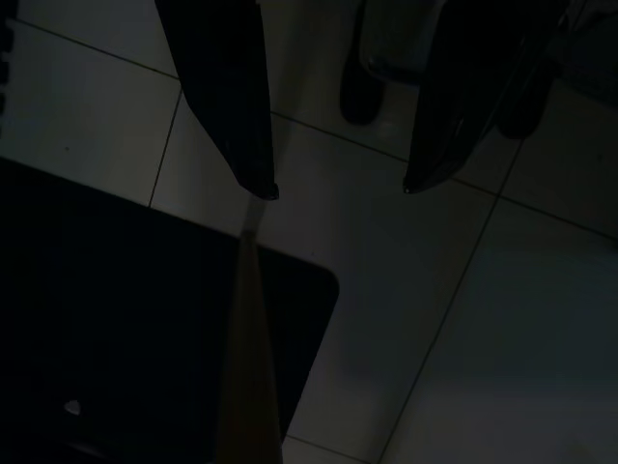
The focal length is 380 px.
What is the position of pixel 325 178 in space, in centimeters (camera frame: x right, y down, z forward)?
(2.7, -10.8, 68.5)

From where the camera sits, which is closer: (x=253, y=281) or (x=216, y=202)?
(x=253, y=281)

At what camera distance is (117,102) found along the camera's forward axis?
2.190 feet

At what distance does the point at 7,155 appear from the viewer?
2.272ft

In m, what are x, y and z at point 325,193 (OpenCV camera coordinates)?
(0.028, -0.081, 0.692)

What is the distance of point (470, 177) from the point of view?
2.231 feet

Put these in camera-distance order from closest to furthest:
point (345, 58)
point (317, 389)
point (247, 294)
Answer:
point (247, 294)
point (345, 58)
point (317, 389)

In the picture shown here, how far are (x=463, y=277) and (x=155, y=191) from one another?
0.598 metres

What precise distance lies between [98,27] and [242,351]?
616mm

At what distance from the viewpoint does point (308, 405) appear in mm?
796

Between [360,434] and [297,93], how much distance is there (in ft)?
2.285

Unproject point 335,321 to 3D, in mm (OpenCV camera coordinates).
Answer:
(49, 163, 751)

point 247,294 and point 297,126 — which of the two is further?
point 297,126

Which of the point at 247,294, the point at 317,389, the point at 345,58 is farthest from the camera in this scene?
the point at 317,389

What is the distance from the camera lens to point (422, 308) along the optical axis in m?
0.741

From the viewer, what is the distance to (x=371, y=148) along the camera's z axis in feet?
2.196

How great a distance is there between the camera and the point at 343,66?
0.639 meters

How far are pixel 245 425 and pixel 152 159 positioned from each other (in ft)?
1.841

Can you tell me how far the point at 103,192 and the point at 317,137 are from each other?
0.408m

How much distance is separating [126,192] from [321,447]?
654 millimetres

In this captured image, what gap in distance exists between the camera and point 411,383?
779 mm

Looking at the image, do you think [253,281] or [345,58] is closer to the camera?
[253,281]

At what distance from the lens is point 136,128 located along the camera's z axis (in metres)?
0.677
